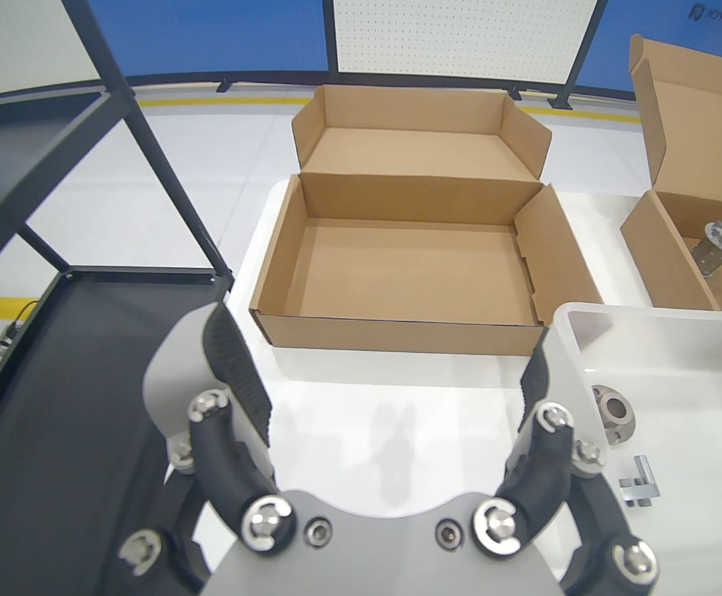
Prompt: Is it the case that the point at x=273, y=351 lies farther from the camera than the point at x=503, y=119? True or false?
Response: false

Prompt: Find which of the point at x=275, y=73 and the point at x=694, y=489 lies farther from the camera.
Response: the point at x=275, y=73

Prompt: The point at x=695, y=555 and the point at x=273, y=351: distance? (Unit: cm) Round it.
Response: approximately 41 cm

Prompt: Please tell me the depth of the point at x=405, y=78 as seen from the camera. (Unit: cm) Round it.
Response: approximately 160 cm

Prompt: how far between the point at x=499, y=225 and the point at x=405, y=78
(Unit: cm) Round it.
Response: approximately 154 cm

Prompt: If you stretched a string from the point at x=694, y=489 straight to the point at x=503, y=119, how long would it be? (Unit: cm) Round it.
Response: approximately 53 cm

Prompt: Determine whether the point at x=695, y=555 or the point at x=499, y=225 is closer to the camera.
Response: the point at x=695, y=555

